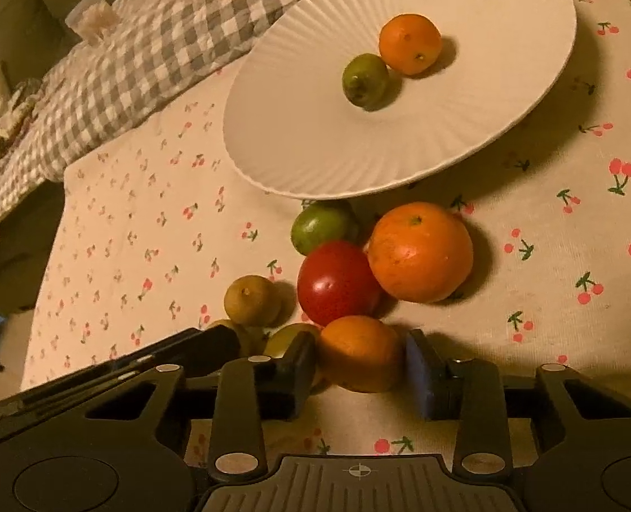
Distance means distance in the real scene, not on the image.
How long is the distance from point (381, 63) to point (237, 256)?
14.0 centimetres

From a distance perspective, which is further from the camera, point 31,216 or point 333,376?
point 31,216

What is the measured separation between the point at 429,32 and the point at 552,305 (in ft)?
0.515

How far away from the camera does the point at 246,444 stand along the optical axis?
0.065 meters

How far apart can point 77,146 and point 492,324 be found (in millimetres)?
517

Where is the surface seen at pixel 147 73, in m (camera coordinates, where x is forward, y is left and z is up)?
(0.387, 0.181, 0.188)

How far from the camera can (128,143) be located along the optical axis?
425 millimetres

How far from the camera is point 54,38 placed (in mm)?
859

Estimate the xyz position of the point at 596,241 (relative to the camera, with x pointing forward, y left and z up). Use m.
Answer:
(0.138, -0.110, 0.005)

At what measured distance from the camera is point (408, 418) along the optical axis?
0.155 m

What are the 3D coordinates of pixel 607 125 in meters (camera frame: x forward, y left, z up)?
(0.152, -0.132, 0.060)

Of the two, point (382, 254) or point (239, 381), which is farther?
point (382, 254)

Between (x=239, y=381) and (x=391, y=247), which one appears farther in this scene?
(x=391, y=247)

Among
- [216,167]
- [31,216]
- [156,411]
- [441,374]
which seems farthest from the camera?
[31,216]

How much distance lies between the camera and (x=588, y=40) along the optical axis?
0.568 feet

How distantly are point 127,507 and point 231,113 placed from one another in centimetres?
23.5

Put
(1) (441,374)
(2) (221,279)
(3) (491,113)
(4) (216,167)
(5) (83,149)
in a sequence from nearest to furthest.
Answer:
(1) (441,374)
(3) (491,113)
(2) (221,279)
(4) (216,167)
(5) (83,149)

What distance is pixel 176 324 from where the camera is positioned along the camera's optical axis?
25.7cm

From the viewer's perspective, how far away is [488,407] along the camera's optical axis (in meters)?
0.073

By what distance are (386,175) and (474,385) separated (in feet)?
0.338

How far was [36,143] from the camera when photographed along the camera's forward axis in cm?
54.0

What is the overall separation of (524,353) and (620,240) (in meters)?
0.060

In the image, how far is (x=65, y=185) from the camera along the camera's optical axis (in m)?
0.464
